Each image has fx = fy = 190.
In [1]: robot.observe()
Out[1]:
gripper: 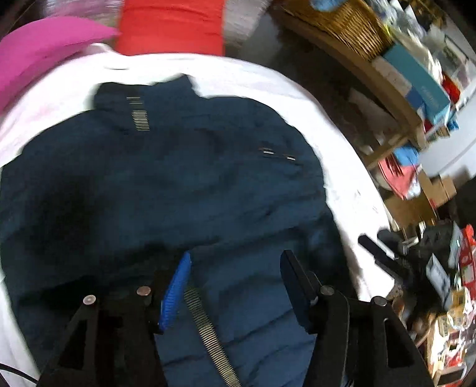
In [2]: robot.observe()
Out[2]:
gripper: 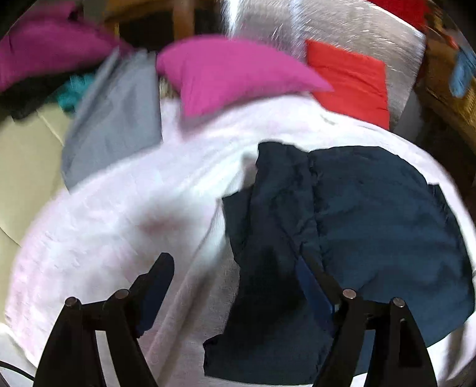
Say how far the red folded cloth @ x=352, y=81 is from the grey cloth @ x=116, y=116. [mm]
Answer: 829 millimetres
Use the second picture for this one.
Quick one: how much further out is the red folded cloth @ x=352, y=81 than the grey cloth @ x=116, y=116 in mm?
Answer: 229 millimetres
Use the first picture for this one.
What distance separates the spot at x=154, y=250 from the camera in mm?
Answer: 172 millimetres
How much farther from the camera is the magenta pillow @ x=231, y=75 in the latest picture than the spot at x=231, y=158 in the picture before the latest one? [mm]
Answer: 84 millimetres
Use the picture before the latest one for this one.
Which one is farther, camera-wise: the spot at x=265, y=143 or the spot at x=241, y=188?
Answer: The spot at x=265, y=143
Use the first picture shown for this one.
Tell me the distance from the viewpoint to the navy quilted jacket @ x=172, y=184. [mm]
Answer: 209 millimetres
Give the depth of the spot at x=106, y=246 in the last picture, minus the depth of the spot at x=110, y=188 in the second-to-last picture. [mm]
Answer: 34 millimetres
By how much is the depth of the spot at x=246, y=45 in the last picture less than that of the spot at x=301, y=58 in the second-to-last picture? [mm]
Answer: 476 millimetres
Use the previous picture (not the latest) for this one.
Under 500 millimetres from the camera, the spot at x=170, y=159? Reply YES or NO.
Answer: YES
